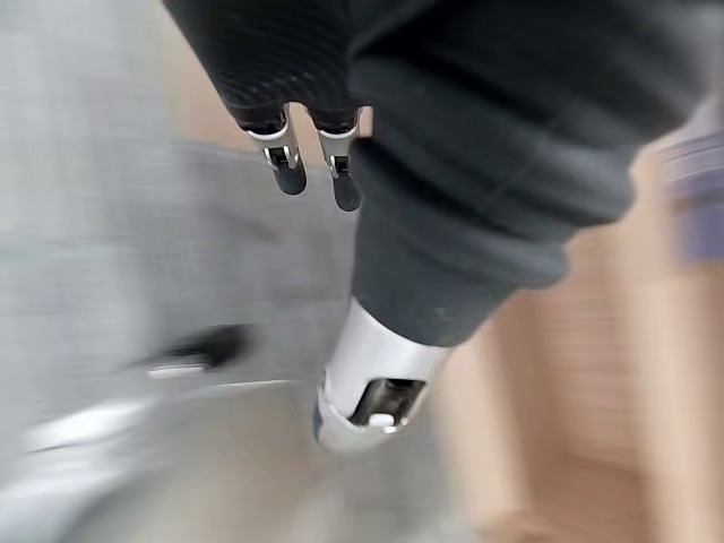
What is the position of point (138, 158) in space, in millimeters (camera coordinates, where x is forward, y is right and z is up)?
(612, -398, 226)

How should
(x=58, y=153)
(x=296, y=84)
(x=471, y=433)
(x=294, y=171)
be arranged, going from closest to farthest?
(x=296, y=84)
(x=294, y=171)
(x=58, y=153)
(x=471, y=433)

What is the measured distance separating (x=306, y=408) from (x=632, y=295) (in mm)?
552

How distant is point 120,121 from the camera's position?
0.607 m

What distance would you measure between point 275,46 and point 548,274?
0.244 ft

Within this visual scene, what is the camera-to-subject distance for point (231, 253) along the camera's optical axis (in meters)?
0.658

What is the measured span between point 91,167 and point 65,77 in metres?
0.157

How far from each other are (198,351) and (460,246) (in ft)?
2.114

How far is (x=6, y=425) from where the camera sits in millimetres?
490

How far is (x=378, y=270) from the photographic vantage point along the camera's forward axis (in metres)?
0.071

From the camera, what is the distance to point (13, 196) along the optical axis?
1.735ft

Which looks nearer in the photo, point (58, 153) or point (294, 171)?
point (294, 171)

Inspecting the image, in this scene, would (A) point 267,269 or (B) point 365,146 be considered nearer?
(B) point 365,146

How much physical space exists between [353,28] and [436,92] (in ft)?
0.059

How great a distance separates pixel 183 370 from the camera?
1.966ft

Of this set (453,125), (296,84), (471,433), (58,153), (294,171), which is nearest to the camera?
(453,125)

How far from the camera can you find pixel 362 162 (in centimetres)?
6.5

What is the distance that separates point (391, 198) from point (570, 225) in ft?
0.103

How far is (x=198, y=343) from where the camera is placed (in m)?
0.615

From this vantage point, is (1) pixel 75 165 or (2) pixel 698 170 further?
(1) pixel 75 165

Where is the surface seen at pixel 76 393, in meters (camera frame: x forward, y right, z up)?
(0.531, -0.440, -0.153)

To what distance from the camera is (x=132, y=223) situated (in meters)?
0.595

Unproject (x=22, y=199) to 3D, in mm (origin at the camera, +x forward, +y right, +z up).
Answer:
(534, -526, 138)
